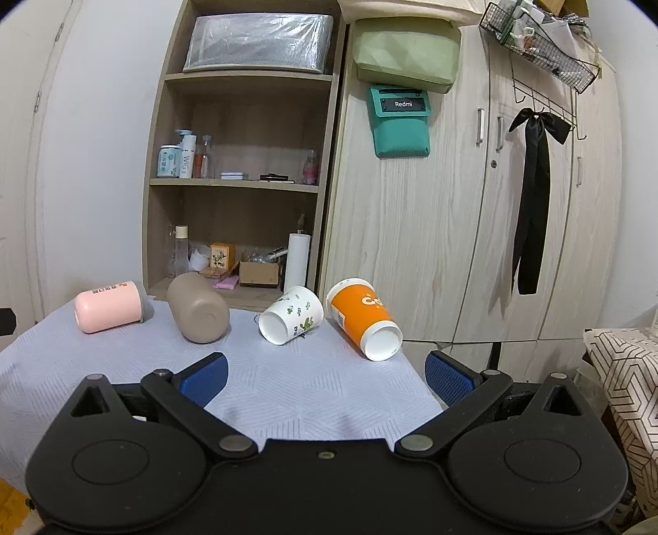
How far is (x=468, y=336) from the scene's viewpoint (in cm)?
81.1

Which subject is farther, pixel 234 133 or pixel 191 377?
pixel 234 133

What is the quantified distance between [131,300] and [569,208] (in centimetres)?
116.1

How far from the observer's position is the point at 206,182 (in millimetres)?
705

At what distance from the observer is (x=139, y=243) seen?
1.05 m

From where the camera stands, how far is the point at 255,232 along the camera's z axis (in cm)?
101.9

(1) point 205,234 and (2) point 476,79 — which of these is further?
(1) point 205,234

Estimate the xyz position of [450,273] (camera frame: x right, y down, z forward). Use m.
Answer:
(0.317, -0.029, 0.748)

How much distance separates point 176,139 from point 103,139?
0.53 meters

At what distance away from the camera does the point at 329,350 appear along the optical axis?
431 mm

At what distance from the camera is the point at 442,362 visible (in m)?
0.12

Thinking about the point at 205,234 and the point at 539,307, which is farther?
the point at 205,234

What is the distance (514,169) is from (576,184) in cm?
31.3

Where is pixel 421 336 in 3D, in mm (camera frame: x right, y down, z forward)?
(253, 137, 793)

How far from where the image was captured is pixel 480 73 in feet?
1.95

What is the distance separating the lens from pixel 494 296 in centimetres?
78.1

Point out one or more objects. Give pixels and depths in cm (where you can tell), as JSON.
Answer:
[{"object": "white floral paper cup", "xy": [290, 314], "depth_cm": 41.7}, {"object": "patterned chair", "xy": [626, 370]}, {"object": "taupe cup", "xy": [197, 308], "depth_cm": 36.7}, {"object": "wardrobe", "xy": [472, 205], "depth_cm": 70.0}, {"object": "pink cup", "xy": [109, 306], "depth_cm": 35.2}, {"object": "orange paper cup", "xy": [361, 319], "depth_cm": 42.9}]

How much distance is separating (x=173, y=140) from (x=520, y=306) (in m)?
1.16
